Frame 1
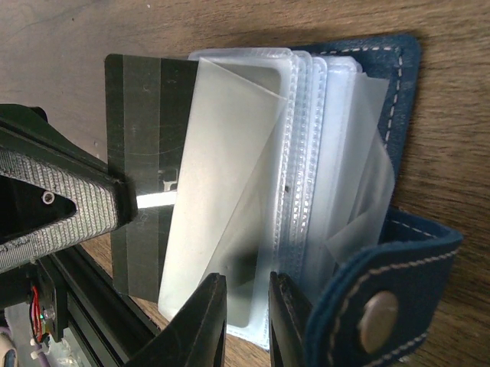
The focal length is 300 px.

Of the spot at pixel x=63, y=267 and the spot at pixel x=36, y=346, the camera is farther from the spot at pixel x=36, y=346.
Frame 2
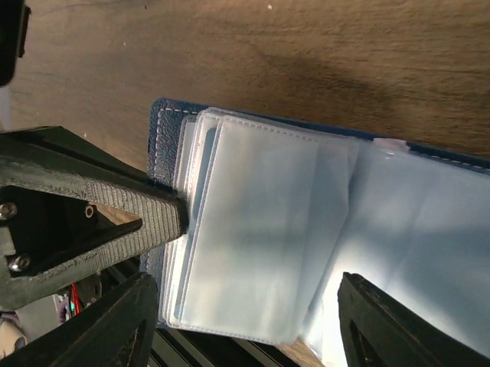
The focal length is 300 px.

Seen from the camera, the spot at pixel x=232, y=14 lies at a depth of 16 centimetres.
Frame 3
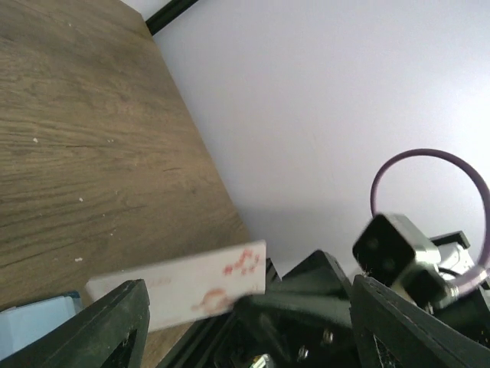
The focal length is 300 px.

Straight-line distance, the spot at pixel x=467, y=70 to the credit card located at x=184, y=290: 76 centimetres.
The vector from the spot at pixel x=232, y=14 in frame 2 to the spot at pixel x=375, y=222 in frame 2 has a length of 13 centimetres.
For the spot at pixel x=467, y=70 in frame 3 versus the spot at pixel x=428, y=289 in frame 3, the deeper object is the spot at pixel x=467, y=70 in frame 3.
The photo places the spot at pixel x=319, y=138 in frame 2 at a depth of 10 centimetres.
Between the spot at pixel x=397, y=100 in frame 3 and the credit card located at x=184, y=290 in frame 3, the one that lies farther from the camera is the spot at pixel x=397, y=100 in frame 3.
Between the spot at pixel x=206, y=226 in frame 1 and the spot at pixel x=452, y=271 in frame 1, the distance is 7 centimetres.
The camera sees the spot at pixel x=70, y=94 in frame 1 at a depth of 23 centimetres.
